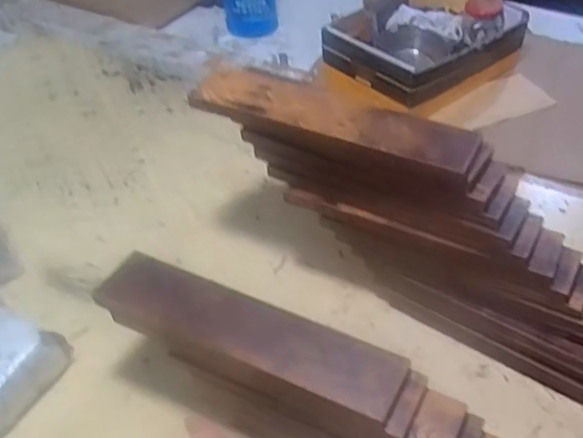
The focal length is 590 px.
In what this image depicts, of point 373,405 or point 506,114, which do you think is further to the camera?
point 506,114

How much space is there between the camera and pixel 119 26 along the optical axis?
3.763 ft

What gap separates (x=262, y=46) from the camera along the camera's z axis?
1.189 metres

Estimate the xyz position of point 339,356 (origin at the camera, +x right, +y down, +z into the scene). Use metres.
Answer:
(0.039, 0.113, 0.476)

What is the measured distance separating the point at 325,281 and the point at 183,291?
9.34 inches

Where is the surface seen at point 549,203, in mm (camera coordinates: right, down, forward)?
(364, -23, 806)

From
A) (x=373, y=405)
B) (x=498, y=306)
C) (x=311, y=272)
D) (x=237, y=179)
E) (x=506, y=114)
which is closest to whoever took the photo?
(x=373, y=405)

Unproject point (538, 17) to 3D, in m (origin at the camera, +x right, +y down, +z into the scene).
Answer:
(0.524, -0.428, 1.235)

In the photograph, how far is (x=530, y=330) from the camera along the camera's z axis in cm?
56.8

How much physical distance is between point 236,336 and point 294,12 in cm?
97.9

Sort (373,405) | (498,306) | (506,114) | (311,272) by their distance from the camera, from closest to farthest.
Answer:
(373,405), (498,306), (311,272), (506,114)

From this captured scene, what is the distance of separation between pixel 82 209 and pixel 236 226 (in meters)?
0.211

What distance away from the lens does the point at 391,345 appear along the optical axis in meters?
0.653

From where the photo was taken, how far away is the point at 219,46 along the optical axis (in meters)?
1.182

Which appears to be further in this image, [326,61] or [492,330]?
[326,61]

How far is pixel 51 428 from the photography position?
612 mm

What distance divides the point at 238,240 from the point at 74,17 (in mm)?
663

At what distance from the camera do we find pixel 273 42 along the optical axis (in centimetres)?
119.7

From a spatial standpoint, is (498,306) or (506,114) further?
(506,114)

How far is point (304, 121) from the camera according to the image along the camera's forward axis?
0.565 meters

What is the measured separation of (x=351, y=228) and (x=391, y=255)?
5.1 cm

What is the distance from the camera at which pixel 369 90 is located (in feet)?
3.158

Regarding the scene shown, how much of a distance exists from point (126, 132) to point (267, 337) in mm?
569
